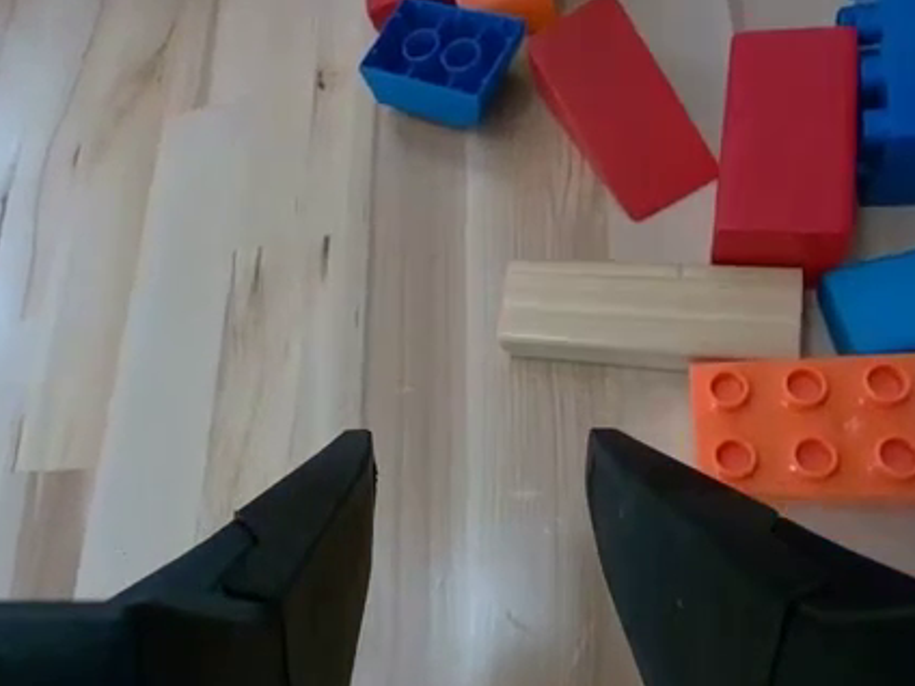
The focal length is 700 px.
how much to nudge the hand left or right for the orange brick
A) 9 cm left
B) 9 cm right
B
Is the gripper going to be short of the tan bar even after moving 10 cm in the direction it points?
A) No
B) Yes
A
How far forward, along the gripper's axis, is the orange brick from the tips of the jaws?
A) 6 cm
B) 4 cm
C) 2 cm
B
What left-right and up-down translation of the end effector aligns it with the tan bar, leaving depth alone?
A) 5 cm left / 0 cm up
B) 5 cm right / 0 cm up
B
